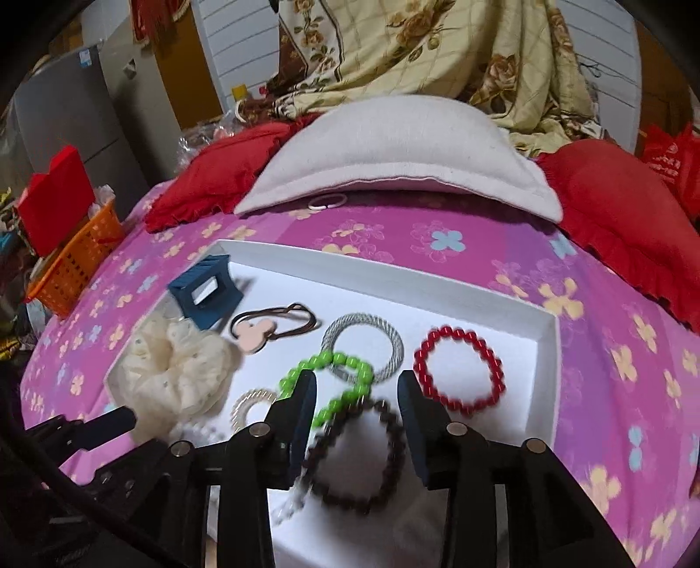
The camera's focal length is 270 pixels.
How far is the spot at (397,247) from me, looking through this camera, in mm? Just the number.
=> 262
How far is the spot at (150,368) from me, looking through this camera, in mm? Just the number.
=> 174
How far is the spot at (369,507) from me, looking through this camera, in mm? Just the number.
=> 122
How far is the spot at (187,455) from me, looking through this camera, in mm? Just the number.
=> 61
